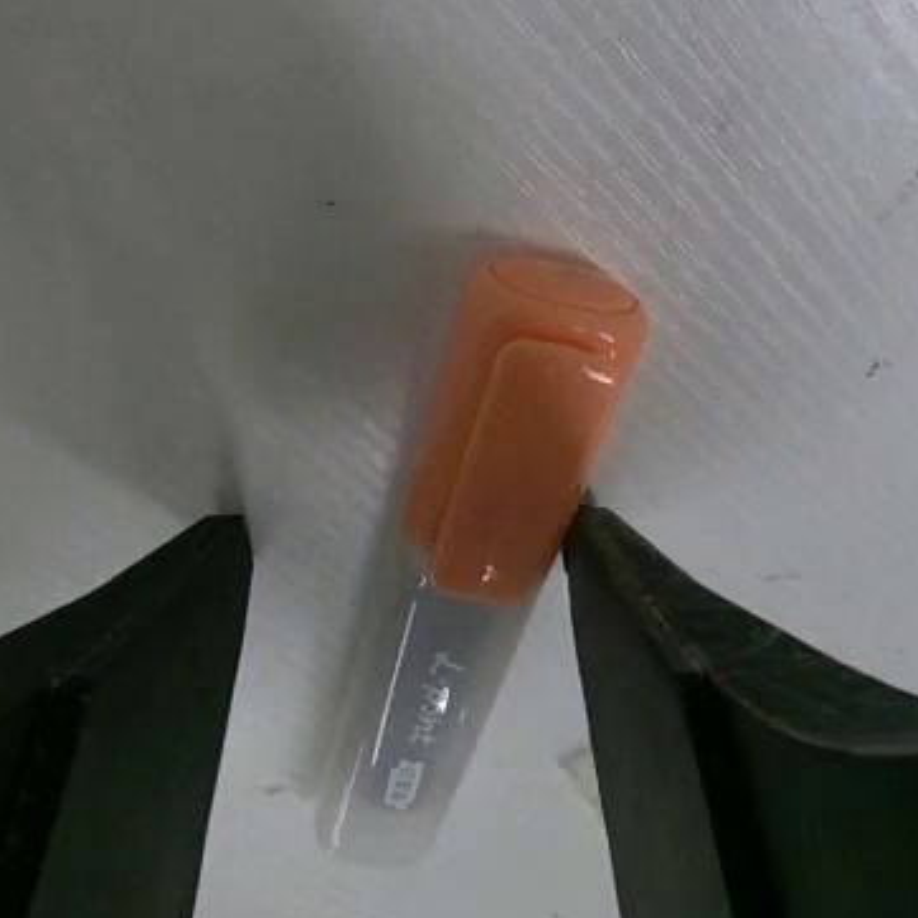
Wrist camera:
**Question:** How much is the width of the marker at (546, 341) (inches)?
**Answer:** I'd estimate 0.8 in.

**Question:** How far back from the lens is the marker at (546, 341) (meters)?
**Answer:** I'd say 0.112 m.

